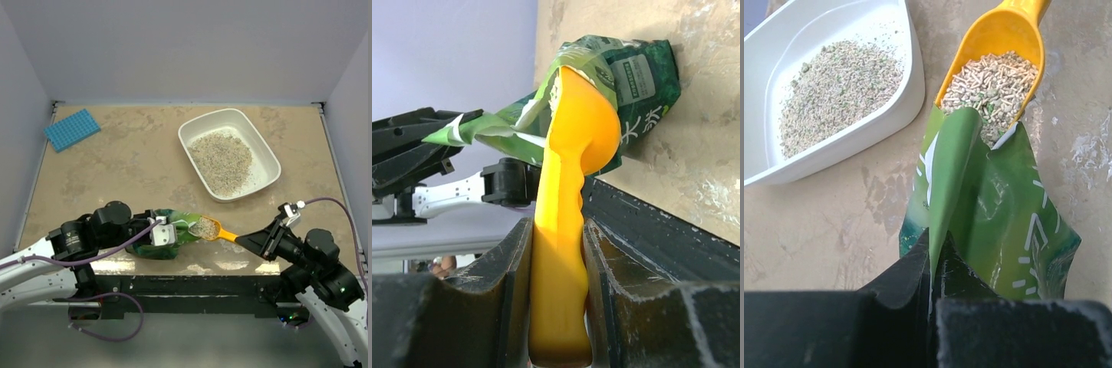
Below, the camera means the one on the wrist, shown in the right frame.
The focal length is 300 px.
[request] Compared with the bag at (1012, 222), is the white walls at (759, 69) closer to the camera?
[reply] no
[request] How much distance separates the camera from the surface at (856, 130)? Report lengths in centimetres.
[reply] approximately 36.4 centimetres
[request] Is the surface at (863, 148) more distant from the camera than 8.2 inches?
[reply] yes
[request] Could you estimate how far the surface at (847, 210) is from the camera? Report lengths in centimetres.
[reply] approximately 44.7 centimetres
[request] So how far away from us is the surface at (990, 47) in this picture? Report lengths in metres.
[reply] approximately 0.203 metres
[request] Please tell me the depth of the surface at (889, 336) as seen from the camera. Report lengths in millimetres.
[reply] approximately 48 millimetres
